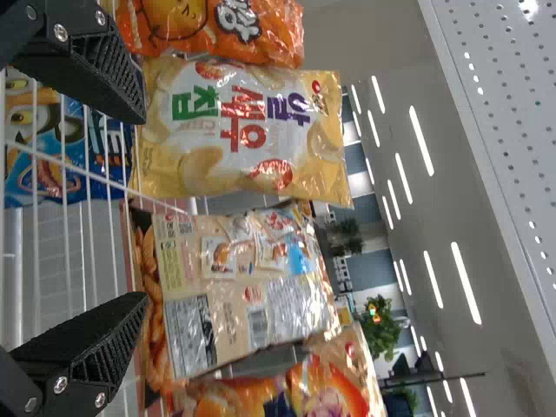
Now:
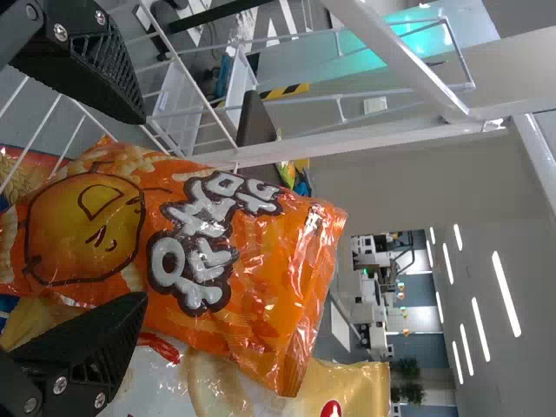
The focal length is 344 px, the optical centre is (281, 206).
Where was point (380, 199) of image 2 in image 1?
[307, 63]
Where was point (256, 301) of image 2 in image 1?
[274, 35]
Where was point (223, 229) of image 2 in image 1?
[247, 7]
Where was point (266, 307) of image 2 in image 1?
[280, 37]
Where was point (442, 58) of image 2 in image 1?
out of view
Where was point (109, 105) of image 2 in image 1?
on the gripper
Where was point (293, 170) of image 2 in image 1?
hidden
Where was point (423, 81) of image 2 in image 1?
out of view
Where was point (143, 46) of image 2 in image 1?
out of view
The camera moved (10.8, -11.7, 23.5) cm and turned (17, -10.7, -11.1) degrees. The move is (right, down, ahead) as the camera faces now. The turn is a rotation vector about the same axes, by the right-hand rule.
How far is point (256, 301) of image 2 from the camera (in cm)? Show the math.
Match in image 1: (274, 35)
Lens distortion: small
Without the rotation = (274, 35) rotated by (-17, 10.7, 11.1) degrees = (358, 154)
Parallax in y = 154 − 301 = -147 px
Pixels from centre = 154 − 206 = -52 px
Depth = (focal length × move down − pixels from centre × move ahead) / parallax = (344 × (-11.7) − (-52) × 23.5) / (-147) = (-4024.8 − (-1222)) / (-147) = -2802.8 / (-147) = 19.1 cm
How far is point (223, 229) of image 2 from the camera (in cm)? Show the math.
Match in image 1: (247, 7)
Lens distortion: small
Without the rotation = (247, 7) rotated by (-17, 10.7, 11.1) degrees = (337, 128)
Parallax in x = 337 − 223 = 114 px
Pixels from centre = 337 − 281 = 56 px
Depth = (focal length × move right − pixels from centre × move ahead) / parallax = (344 × 10.8 − 56 × 23.5) / 114 = (3715.2 − 1316) / 114 = 2399.2 / 114 = 21.0 cm
